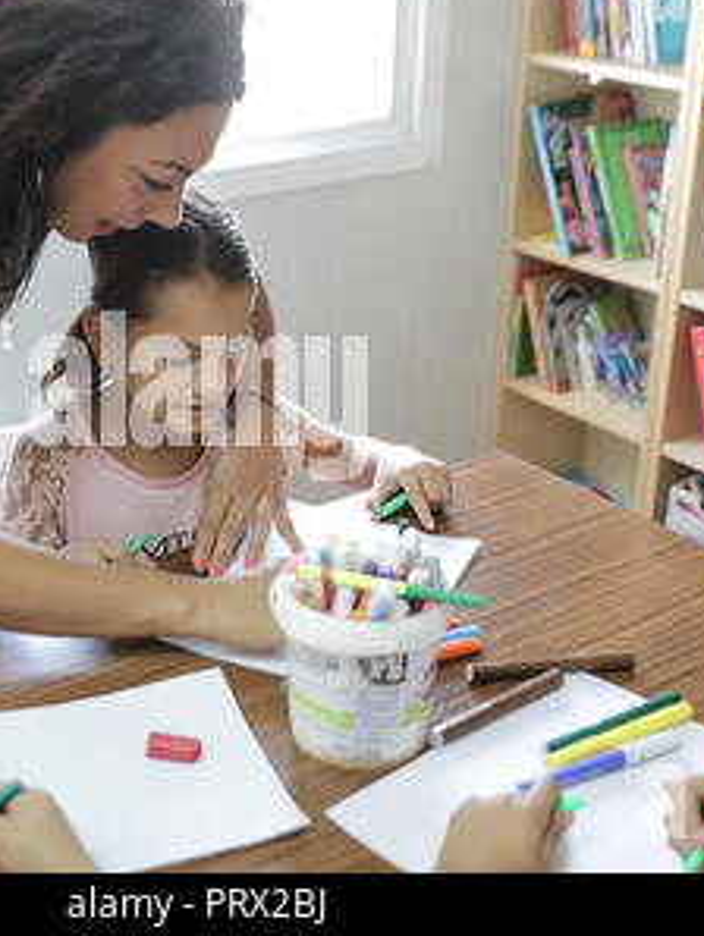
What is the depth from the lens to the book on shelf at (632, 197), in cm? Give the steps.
Edges: (627, 119), (627, 259)
Physical size across the view: about 26.8 cm
Size in the image = 259 - 119 = 140 px
Focal length: about 1440 px
Distance = focal length * physical size / size in the image = 1440 * 26.8 / 140 = 275.7 cm
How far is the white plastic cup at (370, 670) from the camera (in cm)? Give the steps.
Edges: (278, 576), (416, 753)
Physical size across the view: about 16.9 cm
Size in the image = sqrt((416 - 278)^2 + (753 - 576)^2) = 224 px
Distance = focal length * physical size / size in the image = 1440 * 16.9 / 224 = 108.6 cm
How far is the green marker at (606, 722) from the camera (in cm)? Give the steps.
Edges: (544, 749), (681, 694)
Physical size across the view: about 11.6 cm
Size in the image = sqrt((681 - 544)^2 + (749 - 694)^2) = 148 px
Distance = focal length * physical size / size in the image = 1440 * 11.6 / 148 = 112.9 cm
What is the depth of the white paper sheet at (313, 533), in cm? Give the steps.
Edges: (171, 642), (480, 541)
Physical size across the view: about 33.5 cm
Size in the image = sqrt((480 - 171)^2 + (642 - 541)^2) = 325 px
Distance = focal length * physical size / size in the image = 1440 * 33.5 / 325 = 148.4 cm
